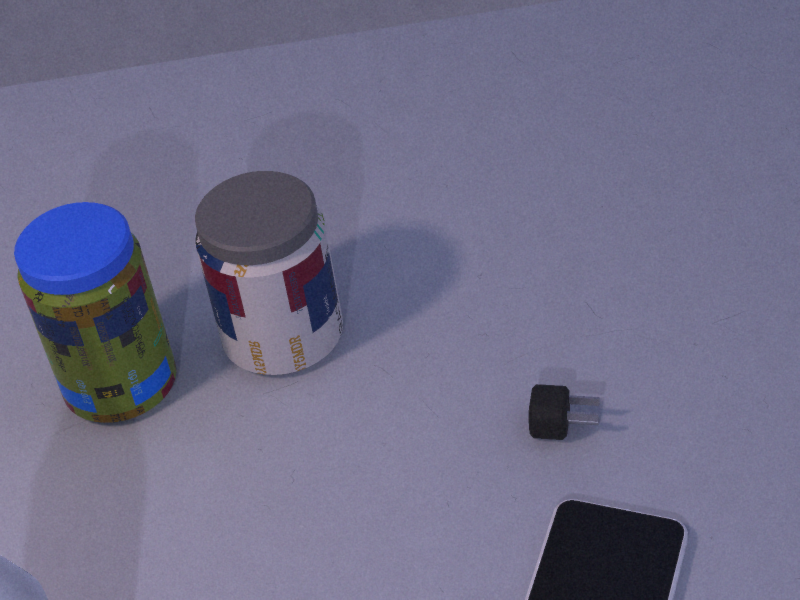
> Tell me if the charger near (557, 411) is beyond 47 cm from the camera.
Yes
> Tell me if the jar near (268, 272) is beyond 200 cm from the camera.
No
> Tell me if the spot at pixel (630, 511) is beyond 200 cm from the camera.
No
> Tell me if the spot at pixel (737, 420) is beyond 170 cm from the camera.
No
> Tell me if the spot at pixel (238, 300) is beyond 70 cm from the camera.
Yes
